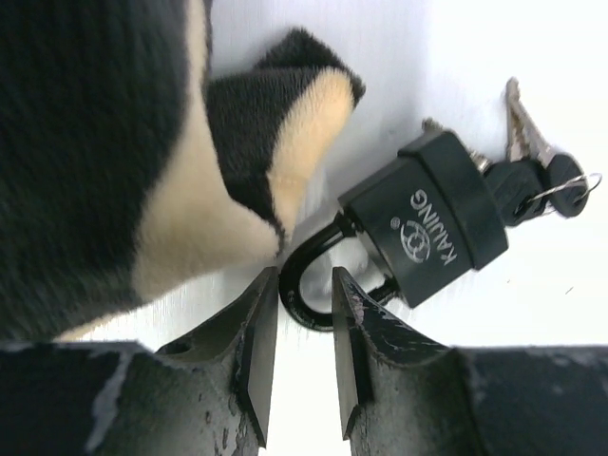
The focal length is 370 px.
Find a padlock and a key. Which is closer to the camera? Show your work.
Padlock: at (425, 218), depth ≈ 13.5 cm
Key: at (560, 166), depth ≈ 16.8 cm
Depths: 13.5 < 16.8
Closer to the camera: padlock
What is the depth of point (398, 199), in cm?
13.4
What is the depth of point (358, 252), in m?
0.16
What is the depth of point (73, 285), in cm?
6.3
